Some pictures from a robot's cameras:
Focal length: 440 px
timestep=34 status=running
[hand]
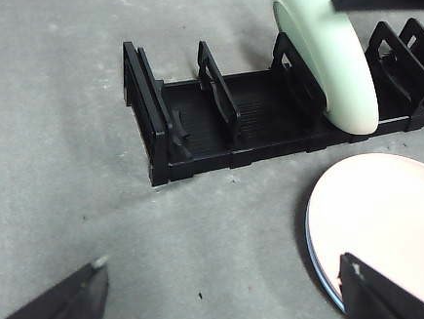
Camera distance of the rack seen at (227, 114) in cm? 42.2
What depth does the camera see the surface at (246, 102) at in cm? 50.0
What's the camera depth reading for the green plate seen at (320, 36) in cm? 34.9
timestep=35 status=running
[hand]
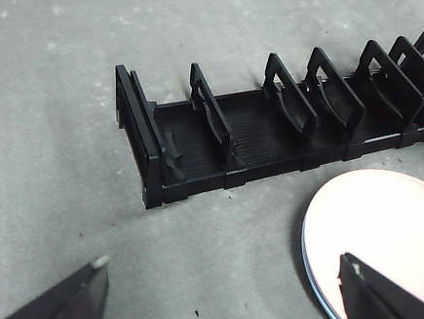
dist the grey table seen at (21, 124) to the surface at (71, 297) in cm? 40.9
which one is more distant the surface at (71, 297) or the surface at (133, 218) surface at (133, 218)
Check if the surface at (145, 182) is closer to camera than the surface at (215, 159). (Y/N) Y
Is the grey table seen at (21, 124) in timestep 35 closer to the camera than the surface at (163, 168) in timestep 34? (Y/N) N
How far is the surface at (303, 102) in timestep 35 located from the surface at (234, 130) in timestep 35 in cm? 8.9
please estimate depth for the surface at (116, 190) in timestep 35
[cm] 43.4
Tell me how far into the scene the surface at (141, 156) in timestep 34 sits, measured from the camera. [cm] 44.6
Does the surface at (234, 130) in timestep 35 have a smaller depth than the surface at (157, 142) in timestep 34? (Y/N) N
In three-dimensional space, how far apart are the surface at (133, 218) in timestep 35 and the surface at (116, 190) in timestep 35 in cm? 3.6
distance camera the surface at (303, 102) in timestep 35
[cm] 43.9
